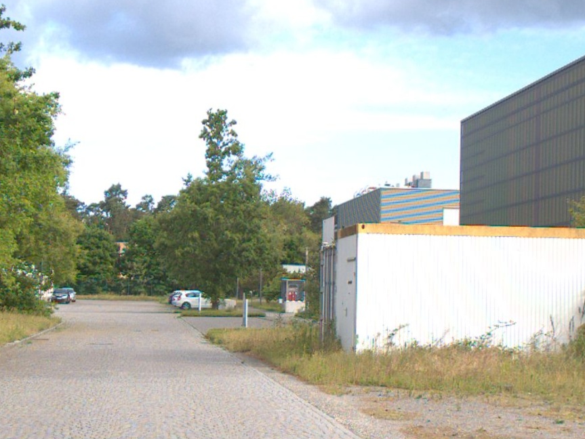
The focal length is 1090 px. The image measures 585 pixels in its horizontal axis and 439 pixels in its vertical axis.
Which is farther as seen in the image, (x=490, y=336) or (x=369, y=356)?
(x=490, y=336)

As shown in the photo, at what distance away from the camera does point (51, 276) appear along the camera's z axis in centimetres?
4843

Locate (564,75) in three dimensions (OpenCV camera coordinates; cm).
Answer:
(1104, -557, 4672)

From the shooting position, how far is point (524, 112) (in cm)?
5130

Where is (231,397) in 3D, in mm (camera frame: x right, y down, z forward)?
(-886, 2487, 15950)

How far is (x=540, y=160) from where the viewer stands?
49064mm

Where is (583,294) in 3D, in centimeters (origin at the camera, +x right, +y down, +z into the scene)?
(579, 145, 2269)

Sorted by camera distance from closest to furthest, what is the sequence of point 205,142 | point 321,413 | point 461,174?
point 321,413, point 461,174, point 205,142

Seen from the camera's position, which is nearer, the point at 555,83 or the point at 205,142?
the point at 555,83

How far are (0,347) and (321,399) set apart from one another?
1421cm

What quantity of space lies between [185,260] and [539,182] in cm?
3183

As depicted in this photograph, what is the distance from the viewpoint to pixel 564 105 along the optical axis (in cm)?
4664

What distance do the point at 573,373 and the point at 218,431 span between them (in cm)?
789

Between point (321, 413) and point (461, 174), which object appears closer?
point (321, 413)

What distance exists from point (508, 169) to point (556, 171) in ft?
19.8

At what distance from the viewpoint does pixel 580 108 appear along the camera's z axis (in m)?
44.9

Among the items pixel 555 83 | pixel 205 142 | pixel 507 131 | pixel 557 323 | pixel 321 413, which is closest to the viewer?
pixel 321 413

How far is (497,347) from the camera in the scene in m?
21.8

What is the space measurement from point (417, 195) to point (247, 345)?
5352 centimetres

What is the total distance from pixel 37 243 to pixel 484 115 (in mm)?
23490

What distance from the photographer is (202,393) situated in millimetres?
16599

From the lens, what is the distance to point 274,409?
14.6m

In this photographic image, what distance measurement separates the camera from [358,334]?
22.0 meters
